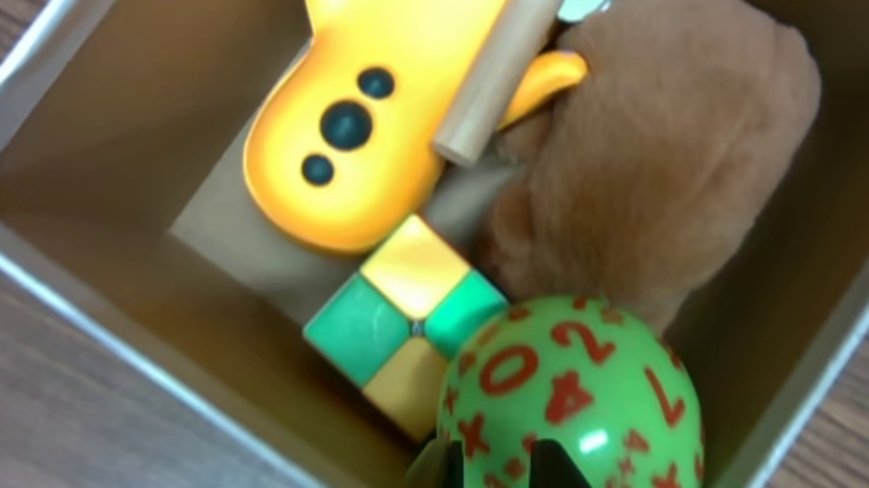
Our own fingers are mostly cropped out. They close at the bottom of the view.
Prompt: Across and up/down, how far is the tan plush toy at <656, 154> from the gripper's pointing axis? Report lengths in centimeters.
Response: right 4 cm, then up 4 cm

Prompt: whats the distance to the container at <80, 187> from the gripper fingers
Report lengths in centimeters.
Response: 14 cm

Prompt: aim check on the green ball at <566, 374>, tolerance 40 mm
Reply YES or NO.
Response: YES

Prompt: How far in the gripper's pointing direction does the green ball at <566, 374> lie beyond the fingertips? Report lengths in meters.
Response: 0.03 m

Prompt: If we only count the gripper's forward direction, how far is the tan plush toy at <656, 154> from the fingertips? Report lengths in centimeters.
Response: 7 cm

